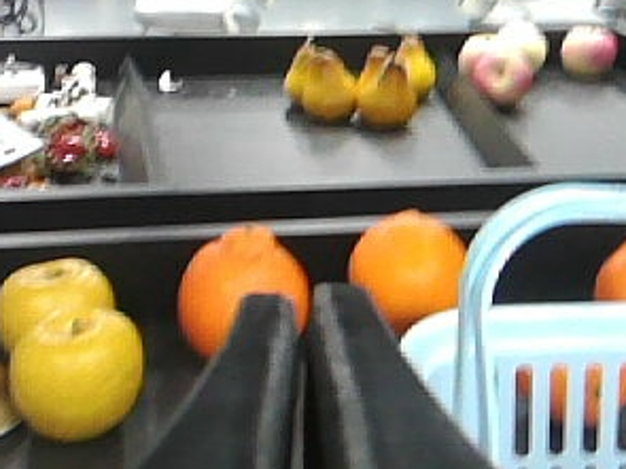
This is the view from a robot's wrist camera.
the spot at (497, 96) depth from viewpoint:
138 cm
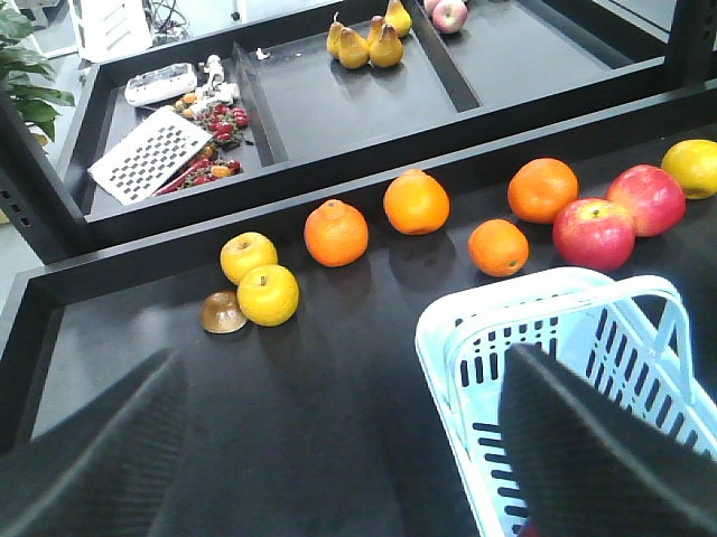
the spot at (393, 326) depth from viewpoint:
70 cm
